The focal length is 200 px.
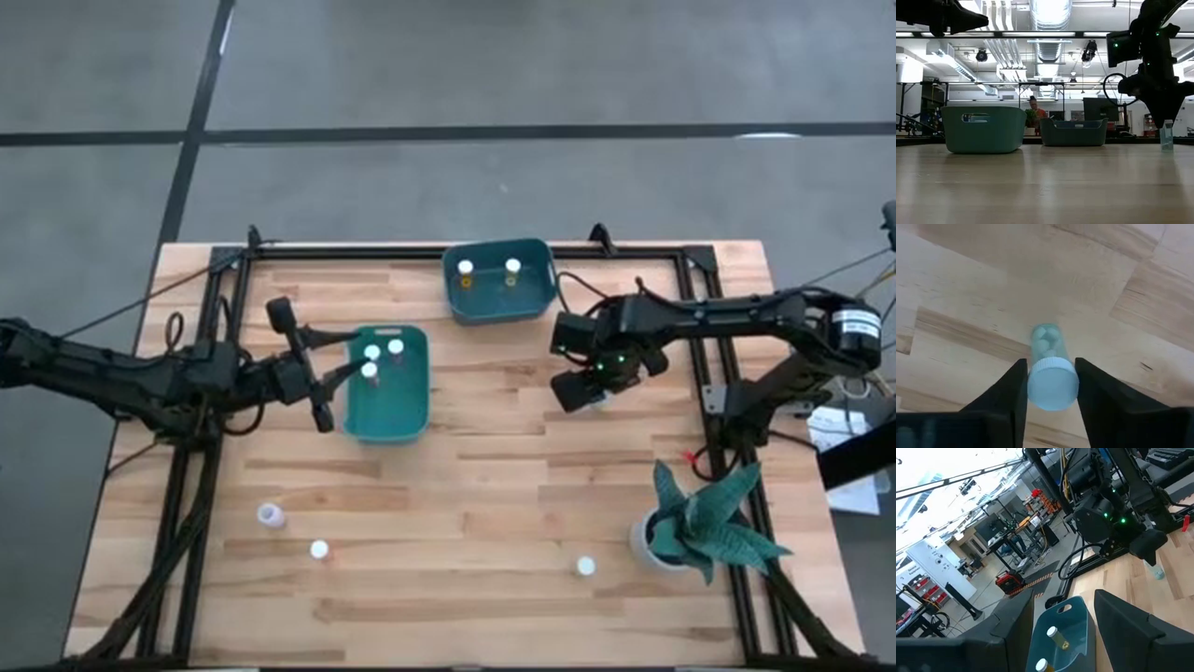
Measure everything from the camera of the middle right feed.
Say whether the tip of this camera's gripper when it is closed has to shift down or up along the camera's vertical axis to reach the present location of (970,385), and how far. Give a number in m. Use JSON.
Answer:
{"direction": "down", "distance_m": 0.024}

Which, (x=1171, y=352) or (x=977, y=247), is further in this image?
(x=1171, y=352)

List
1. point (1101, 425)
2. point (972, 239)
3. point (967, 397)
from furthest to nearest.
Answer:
point (967, 397) > point (972, 239) > point (1101, 425)

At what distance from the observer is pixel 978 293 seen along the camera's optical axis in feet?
0.45

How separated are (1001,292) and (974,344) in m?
0.05

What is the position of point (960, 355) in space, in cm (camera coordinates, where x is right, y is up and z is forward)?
(-6.7, -1.5, 15.5)

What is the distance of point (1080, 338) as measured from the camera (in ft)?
0.50

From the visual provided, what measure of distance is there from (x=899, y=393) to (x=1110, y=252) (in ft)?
0.66

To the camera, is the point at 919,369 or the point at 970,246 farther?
the point at 919,369

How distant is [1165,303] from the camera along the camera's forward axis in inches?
5.63

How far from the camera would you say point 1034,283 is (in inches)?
5.33

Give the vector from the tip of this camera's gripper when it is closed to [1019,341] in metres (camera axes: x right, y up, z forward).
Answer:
(-0.025, 0.014, 0.042)

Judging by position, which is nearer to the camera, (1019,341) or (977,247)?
(977,247)

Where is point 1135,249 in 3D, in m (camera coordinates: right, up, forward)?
(0.057, 0.054, 0.129)

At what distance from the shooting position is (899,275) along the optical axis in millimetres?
130

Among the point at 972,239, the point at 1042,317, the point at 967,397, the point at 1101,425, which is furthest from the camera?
the point at 967,397

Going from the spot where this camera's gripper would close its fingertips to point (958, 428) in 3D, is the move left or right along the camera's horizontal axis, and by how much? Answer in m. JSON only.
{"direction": "left", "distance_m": 0.021}

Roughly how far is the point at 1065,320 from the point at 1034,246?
0.175 ft

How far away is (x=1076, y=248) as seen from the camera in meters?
0.13

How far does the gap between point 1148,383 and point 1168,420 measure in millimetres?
137

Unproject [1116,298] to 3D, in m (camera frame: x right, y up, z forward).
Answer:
(0.049, 0.026, 0.141)

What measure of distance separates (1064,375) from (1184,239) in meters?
0.12

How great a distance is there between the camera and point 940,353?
15.4 cm

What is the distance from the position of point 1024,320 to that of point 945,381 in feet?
0.28

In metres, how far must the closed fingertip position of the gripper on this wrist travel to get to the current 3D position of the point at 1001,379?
0.04

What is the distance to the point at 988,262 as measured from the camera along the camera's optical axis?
0.13 m

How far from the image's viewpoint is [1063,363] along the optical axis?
0.10 meters
